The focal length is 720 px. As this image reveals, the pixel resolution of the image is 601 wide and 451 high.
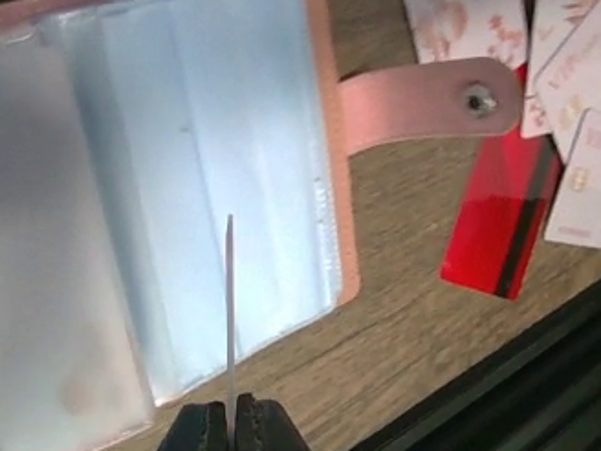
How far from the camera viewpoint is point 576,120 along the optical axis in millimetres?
286

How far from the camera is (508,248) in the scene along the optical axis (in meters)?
0.28

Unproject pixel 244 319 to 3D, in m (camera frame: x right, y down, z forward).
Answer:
(-0.015, 0.024, 0.186)

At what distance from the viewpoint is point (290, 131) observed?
0.18m

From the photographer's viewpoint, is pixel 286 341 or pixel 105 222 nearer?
pixel 105 222

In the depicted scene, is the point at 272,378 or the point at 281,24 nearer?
the point at 281,24

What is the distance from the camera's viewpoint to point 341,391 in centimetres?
23.7

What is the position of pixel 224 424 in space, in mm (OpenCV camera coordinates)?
(-9, 23, 85)

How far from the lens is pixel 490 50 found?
0.24 m

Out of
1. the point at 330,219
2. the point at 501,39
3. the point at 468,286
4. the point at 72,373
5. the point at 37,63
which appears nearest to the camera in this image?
the point at 37,63

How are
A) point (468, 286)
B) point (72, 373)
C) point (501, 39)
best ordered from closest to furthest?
point (72, 373)
point (501, 39)
point (468, 286)

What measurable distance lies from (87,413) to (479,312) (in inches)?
6.50

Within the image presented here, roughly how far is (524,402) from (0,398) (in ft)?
0.79

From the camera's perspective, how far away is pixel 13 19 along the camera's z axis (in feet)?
0.44

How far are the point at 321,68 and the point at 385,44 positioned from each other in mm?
32

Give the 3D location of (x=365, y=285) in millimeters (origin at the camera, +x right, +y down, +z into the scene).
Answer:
(20, 19, 233)

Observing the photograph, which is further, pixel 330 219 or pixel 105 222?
pixel 330 219

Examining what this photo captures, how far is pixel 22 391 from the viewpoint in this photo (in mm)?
147

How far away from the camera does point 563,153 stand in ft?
0.95

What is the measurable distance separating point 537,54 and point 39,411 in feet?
0.67

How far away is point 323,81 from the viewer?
192mm

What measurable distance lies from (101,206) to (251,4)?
6.0cm

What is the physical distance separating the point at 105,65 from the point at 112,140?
1.6 centimetres
